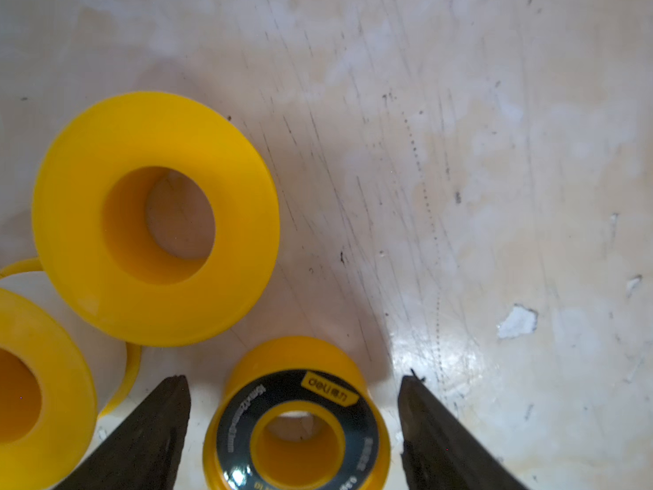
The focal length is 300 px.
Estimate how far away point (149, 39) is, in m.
0.084
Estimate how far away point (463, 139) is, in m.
0.090
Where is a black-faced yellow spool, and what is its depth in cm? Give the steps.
Location: (296, 375)
Edges: (212, 419), (382, 419)
Size in the image = 382 − 212 = 170 px
Real size ≈ 4.9 cm
Depth = focal length × real size / size in the image = 300 × 4.9 / 170 = 8.6 cm
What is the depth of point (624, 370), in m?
0.103
